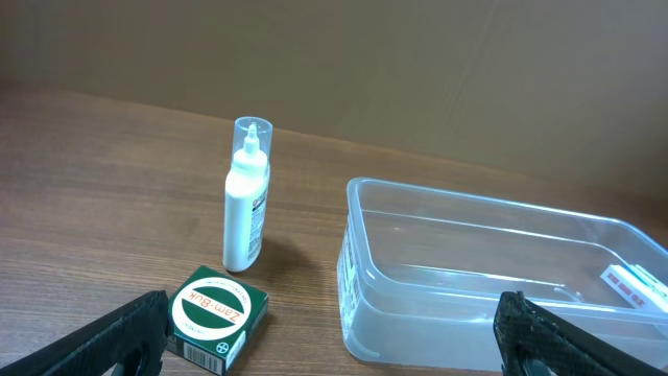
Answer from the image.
Suppose the image is cut in two down the middle and only the left piece is saved. Is the part of the green Zam-Buk box seen at (216, 304) in the saved piece? yes
If someone crossed the white bottle seen at (246, 182) over to the gripper's opposite side, would it move right or left as seen by the camera? right
